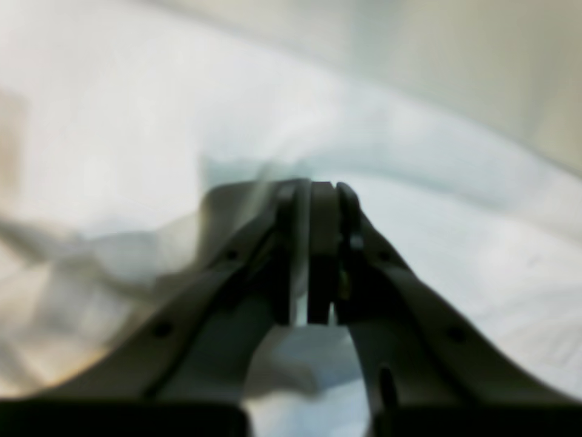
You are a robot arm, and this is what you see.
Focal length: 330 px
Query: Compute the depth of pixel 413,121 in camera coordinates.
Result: Roughly 13.2cm.
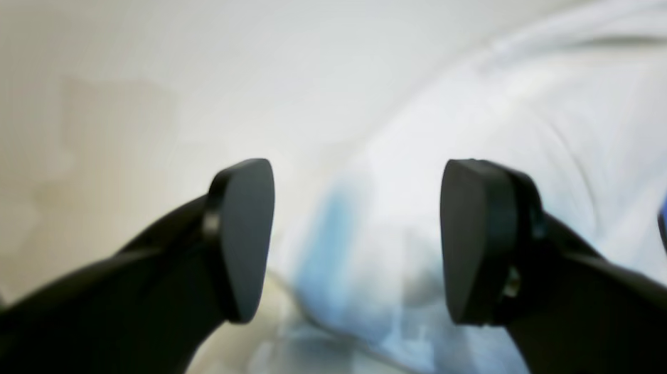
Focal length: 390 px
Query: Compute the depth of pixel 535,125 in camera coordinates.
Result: Roughly 17.5cm.
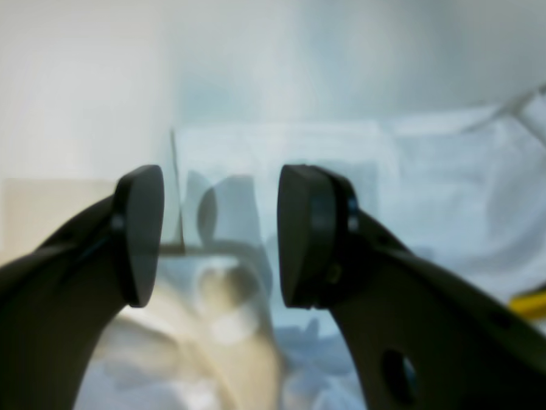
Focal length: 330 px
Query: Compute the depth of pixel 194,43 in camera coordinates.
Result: Roughly 13.4cm.
